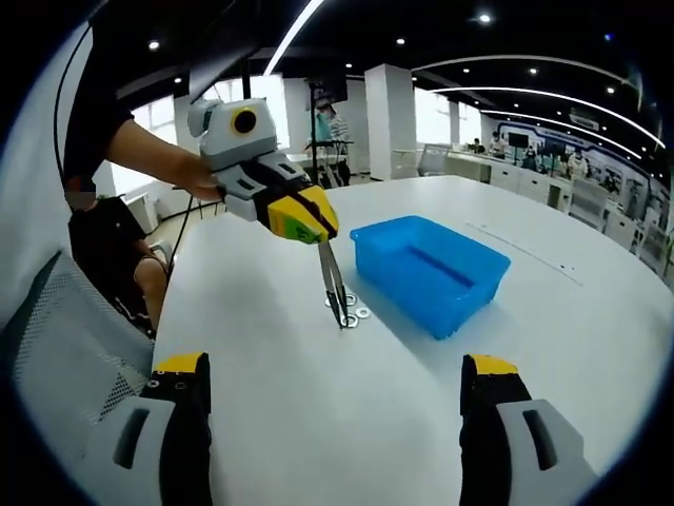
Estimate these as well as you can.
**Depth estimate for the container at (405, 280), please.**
20.5 cm

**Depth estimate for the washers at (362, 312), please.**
22.4 cm

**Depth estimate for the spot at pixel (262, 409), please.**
13.2 cm

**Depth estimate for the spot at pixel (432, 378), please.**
14.8 cm

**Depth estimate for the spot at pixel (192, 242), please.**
41.9 cm

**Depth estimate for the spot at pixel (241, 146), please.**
17.6 cm

